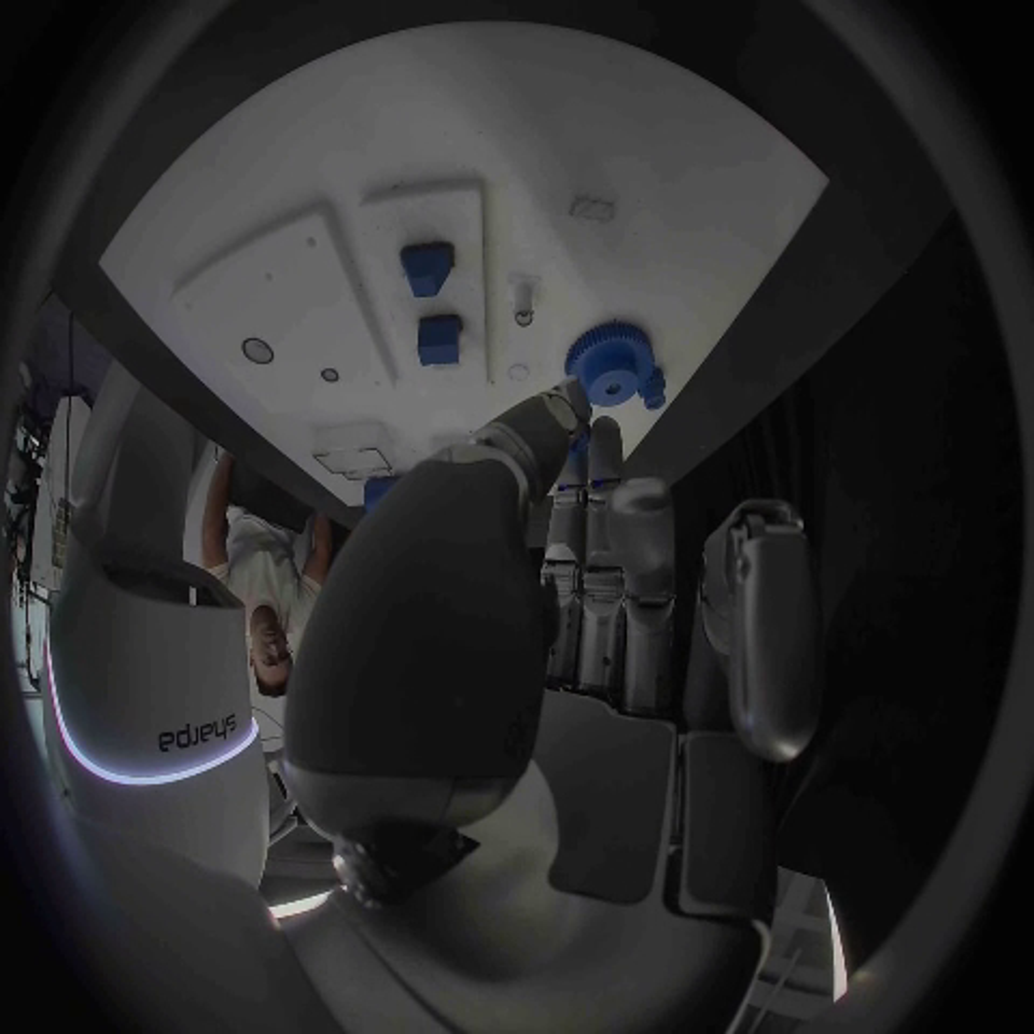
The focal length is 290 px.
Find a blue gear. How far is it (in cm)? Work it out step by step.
Location: (612, 365)
Edges: (614, 404), (617, 322)
Apparent span = √((617 − 614)² + (404 − 322)²) = 82 px
Actual span ≈ 4.5 cm
Depth = focal length × actual span / apparent span = 290 × 4.5 / 82 = 15.9 cm
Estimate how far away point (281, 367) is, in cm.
14.3
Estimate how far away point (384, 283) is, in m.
0.115
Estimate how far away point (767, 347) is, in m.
0.159
